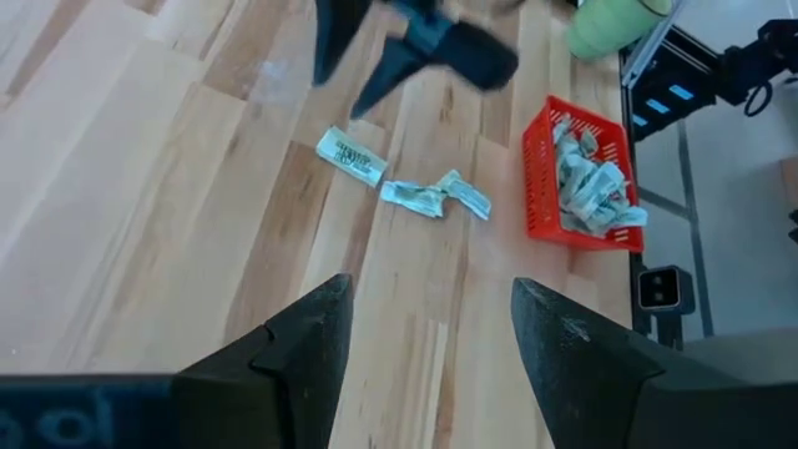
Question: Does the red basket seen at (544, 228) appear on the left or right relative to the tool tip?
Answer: Going by the photo, right.

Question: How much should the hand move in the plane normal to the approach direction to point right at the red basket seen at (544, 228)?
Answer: The in-plane displacement from the gripper axis to the red basket seen at (544, 228) amounts to 12.7 centimeters to the right and 7.8 centimeters down.

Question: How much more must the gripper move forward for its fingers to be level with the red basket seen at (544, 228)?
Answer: The red basket seen at (544, 228) is 27.1 centimeters ahead.

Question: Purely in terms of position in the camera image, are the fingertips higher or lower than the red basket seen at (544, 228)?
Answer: The fingertips are lower in the camera image.

